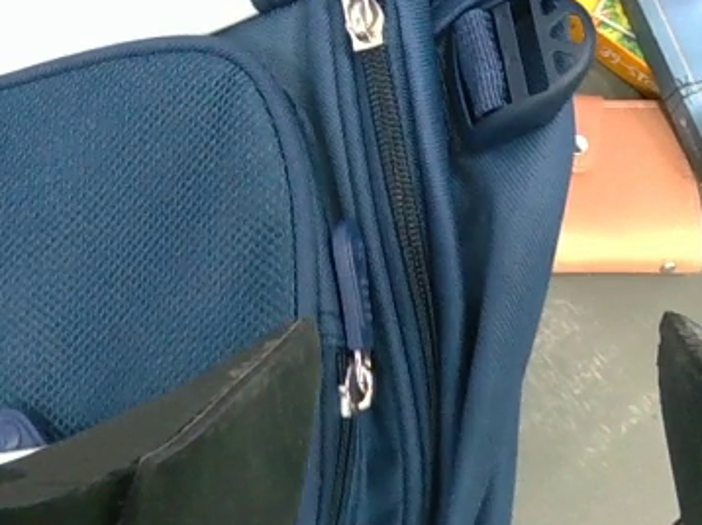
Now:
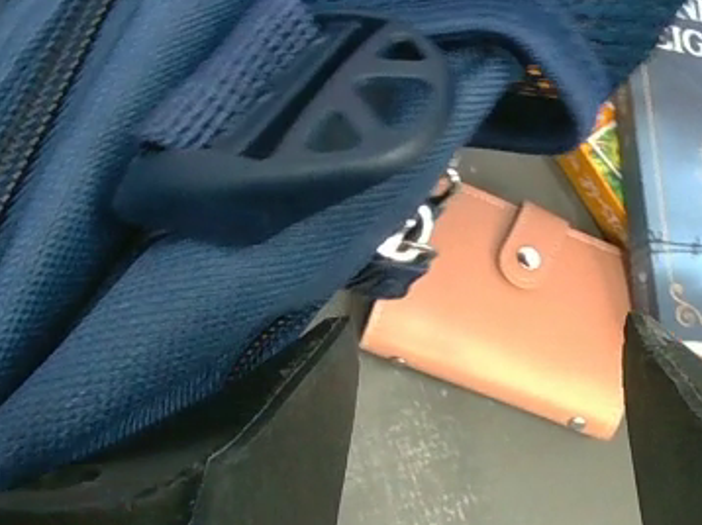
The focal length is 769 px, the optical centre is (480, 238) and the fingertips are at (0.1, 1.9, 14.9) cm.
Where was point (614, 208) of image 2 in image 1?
[639, 67]
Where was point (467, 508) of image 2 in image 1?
[601, 368]
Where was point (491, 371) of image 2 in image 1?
[579, 252]
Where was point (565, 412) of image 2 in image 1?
[655, 262]
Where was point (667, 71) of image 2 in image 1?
out of view
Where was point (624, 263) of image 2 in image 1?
[664, 113]
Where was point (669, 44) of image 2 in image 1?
out of view
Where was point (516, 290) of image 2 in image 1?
[577, 176]
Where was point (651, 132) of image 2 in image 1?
out of view
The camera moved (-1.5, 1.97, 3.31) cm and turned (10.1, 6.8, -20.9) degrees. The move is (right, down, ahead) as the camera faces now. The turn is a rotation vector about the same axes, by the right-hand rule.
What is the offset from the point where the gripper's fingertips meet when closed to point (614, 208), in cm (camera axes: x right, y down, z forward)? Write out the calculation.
In image 1: (639, 67)
Lens distortion: small
Corrected for the turn = (639, 67) rotated by (-10.1, -6.8, 20.9) degrees = (570, 253)
Parallax in y = 253 - 208 = 45 px
Pixels from centre = 253 - 238 = 15 px
Depth = (focal length · move down - pixels from centre · move ahead) / parallax = (769 · 1.97 - 15 · 3.31) / 45 = (1514.93 - 49.65) / 45 = 1465.28 / 45 = 32.6 cm
Right of the camera = (x - centre x) · depth / focal length = (614 - 480) · 32.6 / 769 = 5.7 cm
Down from the camera = (y - centre y) · depth / focal length = (208 - 238) · 32.6 / 769 = -1.3 cm
Offset = (right, down, depth) - fingertips = (5.7, -1.3, 32.6) - (0.1, 1.9, 14.9) = (5.6, -3.2, 17.7) cm
Between the fingers? no
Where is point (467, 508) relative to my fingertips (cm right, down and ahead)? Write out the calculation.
In image 1: (601, 368)
Lens distortion: small
Corrected for the turn = (601, 368) rotated by (-10.1, -6.8, 20.9) degrees = (433, 529)
Parallax in x = 433 - 467 = -34 px
Pixels from centre = 433 - 480 = -47 px
Depth = (focal length · move right - pixels from centre · move ahead) / parallax = (769 · (-1.5) - (-47) · 3.31) / (-34) = (-1153.5 - (-155.57)) / (-34) = -997.93 / (-34) = 29.4 cm
Right of the camera = (x - centre x) · depth / focal length = (467 - 480) · 29.4 / 769 = -0.5 cm
Down from the camera = (y - centre y) · depth / focal length = (508 - 238) · 29.4 / 769 = 10.3 cm
Offset = (right, down, depth) - fingertips = (-0.5, 10.3, 29.4) - (0.1, 1.9, 14.9) = (-0.6, 8.4, 14.5) cm
Between the fingers? no
